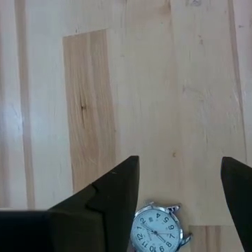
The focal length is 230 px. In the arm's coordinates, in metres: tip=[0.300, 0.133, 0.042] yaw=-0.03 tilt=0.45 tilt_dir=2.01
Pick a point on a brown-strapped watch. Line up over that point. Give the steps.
Brown-strapped watch: pixel (158, 230)
Spot straight below the gripper: (190, 156)
Error right in the picture ≈ -0.021 m
Error up in the picture ≈ -0.052 m
Picture right, in the arm's axes = (cos(yaw), sin(yaw)) = (cos(-0.03), sin(-0.03)) = (1.000, -0.030)
Picture up, in the arm's axes = (-sin(yaw), cos(yaw)) = (0.030, 1.000)
Move = error right × picture right + error up × picture up = -0.021 × (1.000, -0.030) + (-0.052) × (0.030, 1.000) = (-0.023, -0.051) m
New position = tip + move = (0.300, 0.133) + (-0.023, -0.051) = (0.277, 0.082) m
Length of the move = √((-0.023)² + (-0.051)²) = 0.056 m
Lined up before the move (within 0.02 m)? 0.056 ≥ 0.02, so no
